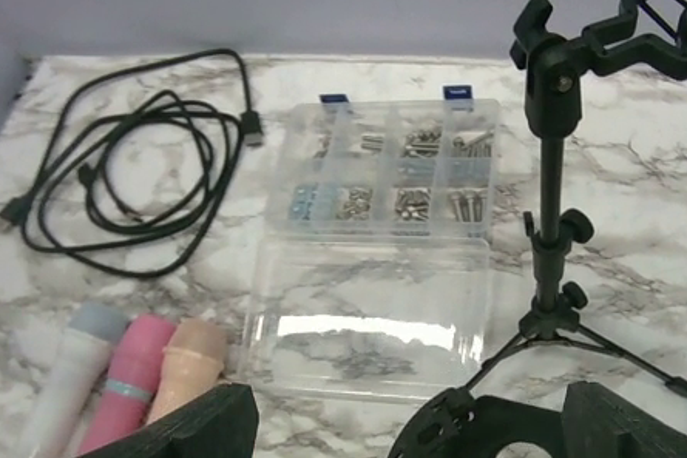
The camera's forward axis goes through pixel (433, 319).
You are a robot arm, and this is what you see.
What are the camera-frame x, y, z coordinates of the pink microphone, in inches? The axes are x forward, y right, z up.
(19.3, -9.6, -1.8)
